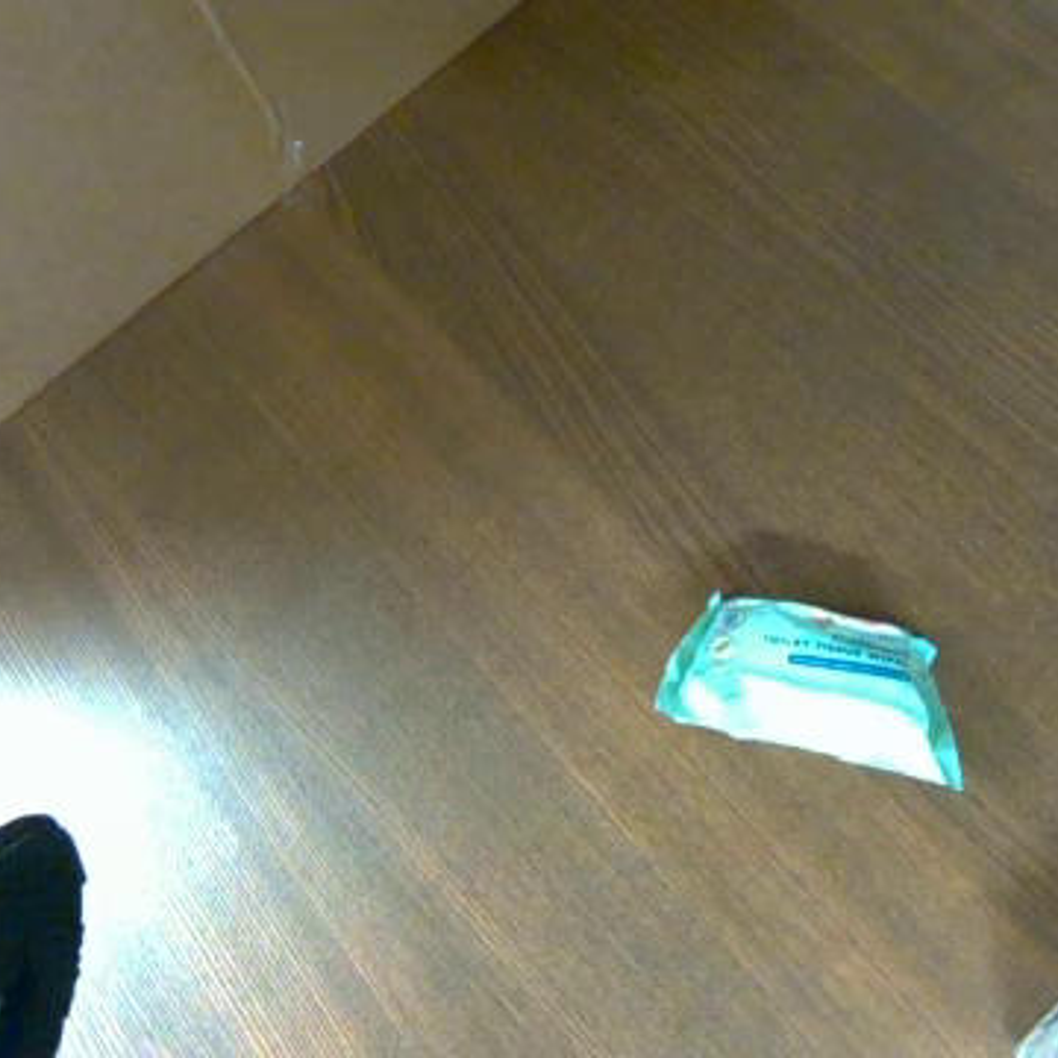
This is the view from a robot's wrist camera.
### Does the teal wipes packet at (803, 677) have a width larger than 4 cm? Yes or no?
yes

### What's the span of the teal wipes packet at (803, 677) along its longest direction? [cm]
11.2 cm

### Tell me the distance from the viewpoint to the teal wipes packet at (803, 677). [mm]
390 mm

